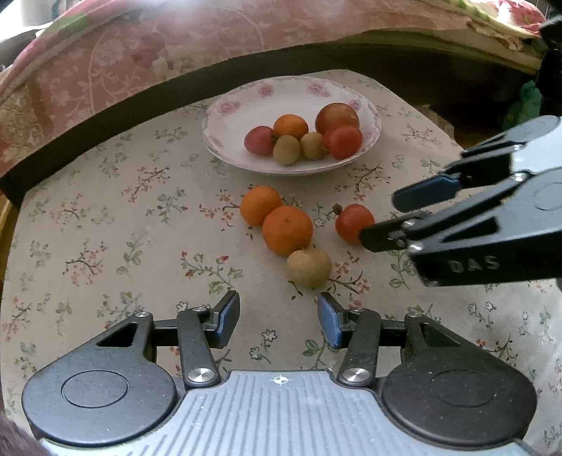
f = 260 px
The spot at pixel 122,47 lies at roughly 22.6 cm from the camera.
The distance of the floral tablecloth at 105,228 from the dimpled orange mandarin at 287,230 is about 18.2 cm.
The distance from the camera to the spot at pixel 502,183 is 8.3 cm.
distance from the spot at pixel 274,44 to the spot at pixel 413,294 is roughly 35.6 cm
